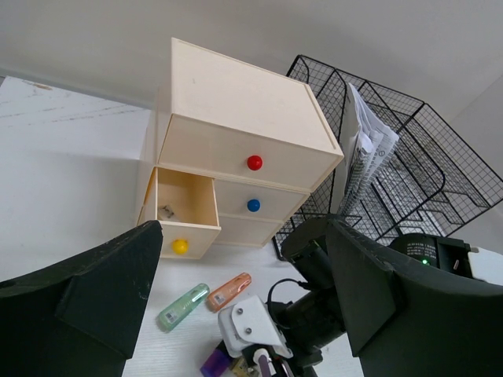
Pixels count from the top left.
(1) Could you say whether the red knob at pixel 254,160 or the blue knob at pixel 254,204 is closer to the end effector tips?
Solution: the red knob
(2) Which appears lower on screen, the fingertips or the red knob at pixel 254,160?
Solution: the fingertips
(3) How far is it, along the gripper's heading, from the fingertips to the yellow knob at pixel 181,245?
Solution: approx. 0.094 m
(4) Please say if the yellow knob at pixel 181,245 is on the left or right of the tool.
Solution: left
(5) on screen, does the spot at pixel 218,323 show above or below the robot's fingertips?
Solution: below
